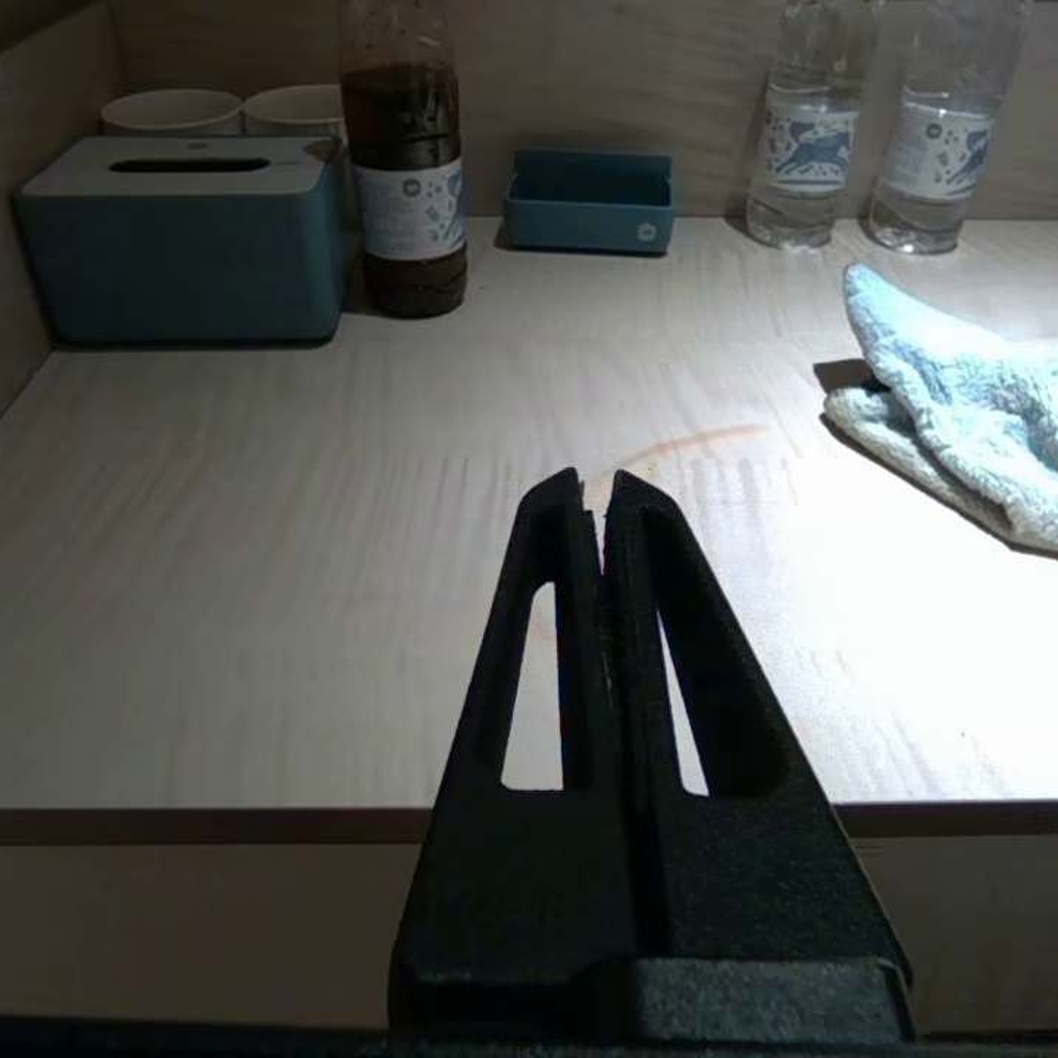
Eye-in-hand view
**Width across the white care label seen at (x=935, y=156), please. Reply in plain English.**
6.0 cm or so.

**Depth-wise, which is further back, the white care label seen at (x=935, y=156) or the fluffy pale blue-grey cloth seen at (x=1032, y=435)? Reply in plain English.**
The white care label is the more distant one.

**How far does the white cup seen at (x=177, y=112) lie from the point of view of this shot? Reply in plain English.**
61.1 cm, roughly.

